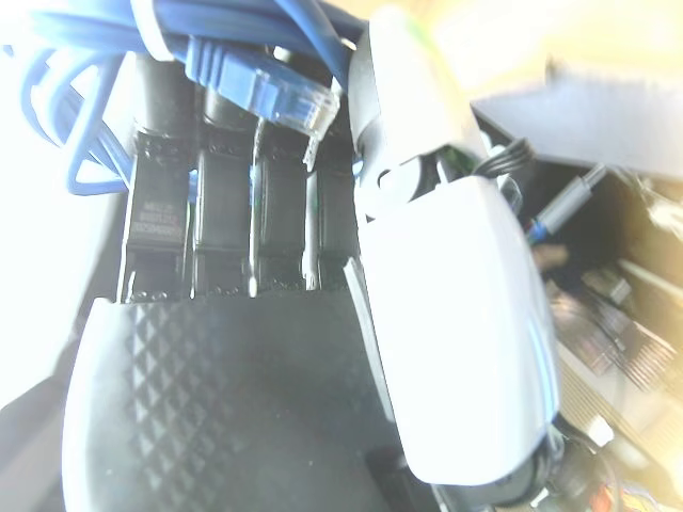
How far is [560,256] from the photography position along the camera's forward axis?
1.515 metres

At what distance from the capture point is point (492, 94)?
55.1 centimetres

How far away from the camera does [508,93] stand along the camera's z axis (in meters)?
0.509

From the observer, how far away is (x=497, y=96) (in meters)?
0.552
